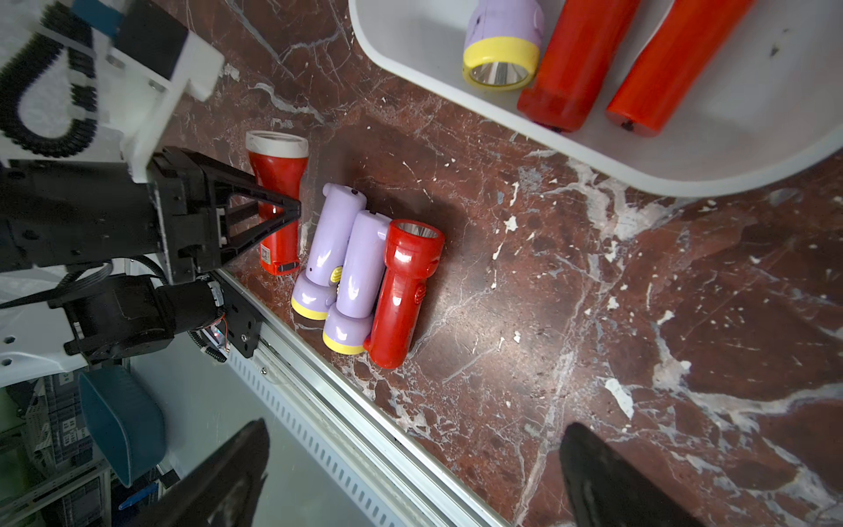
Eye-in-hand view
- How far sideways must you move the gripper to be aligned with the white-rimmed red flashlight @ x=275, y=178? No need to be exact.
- Roughly 5in to the left.
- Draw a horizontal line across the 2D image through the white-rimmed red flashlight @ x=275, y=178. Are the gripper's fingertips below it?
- Yes.
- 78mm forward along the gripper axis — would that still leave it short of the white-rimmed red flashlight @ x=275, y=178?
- Yes.
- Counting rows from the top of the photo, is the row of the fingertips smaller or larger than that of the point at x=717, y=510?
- The row number is smaller for the fingertips.
